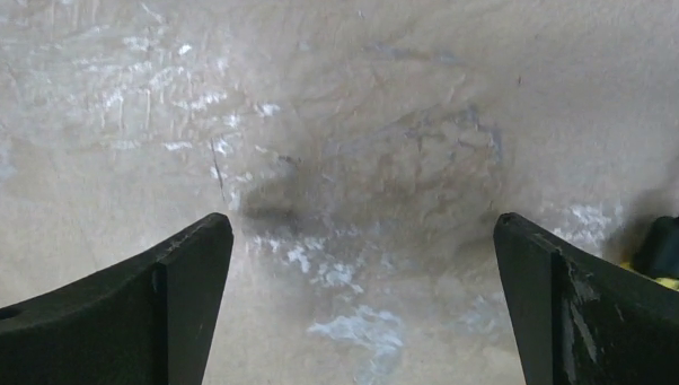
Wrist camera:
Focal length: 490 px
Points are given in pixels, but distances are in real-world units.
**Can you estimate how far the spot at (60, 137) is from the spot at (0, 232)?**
roughly 46 mm

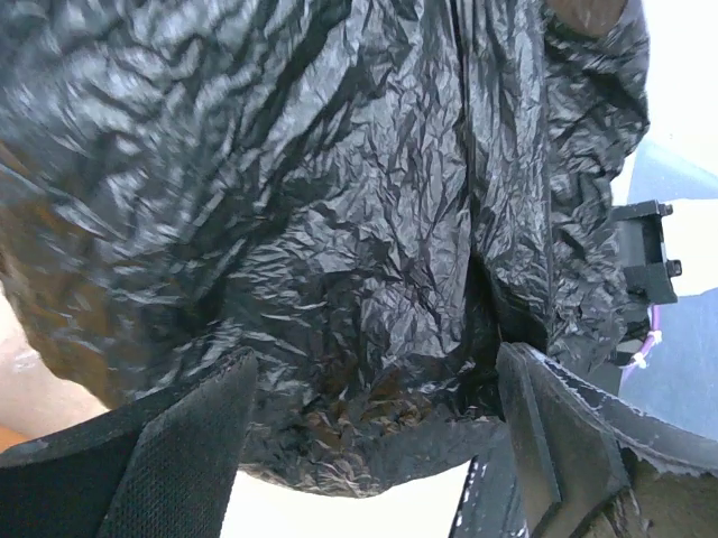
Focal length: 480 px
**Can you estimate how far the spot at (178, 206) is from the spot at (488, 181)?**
roughly 85 mm

